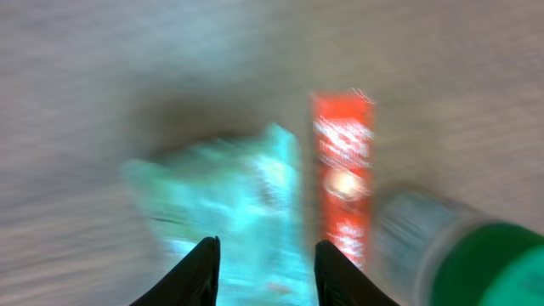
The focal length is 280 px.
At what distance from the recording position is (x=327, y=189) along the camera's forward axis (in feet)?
0.573

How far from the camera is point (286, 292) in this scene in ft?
0.577

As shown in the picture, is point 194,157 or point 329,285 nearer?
point 329,285

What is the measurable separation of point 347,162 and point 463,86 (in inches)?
3.81

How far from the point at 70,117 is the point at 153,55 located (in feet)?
0.171

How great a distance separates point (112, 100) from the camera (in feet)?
0.460

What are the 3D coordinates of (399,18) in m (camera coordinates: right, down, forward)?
(0.079, -0.081, 0.166)

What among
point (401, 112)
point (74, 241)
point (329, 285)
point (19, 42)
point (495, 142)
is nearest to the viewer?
point (329, 285)

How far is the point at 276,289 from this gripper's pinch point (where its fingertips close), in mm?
94

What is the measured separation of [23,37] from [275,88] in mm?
123

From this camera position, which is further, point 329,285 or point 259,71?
point 259,71

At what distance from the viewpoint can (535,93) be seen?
198mm

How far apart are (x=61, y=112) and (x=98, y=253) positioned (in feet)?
0.257

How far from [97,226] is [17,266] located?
0.144 ft

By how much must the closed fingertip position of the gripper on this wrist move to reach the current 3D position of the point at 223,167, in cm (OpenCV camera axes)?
(-2.4, -2.6, 5.4)

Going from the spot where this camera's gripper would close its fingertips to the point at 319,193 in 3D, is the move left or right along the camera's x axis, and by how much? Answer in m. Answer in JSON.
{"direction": "right", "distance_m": 0.032}

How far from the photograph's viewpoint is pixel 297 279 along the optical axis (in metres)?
0.177

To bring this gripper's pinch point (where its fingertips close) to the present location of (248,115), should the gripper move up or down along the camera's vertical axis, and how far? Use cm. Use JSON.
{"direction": "up", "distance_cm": 5.6}

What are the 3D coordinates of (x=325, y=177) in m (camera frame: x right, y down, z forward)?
(0.035, 0.016, 0.173)

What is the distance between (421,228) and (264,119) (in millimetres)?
110

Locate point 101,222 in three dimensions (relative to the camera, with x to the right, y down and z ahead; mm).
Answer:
(-92, 39, 150)

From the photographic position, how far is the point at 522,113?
19.9 cm

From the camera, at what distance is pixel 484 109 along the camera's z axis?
19.1 centimetres

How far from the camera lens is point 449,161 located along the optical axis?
19.2cm

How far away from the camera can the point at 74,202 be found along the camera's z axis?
14.5cm

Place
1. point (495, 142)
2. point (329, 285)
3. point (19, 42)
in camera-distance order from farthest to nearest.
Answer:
1. point (495, 142)
2. point (19, 42)
3. point (329, 285)
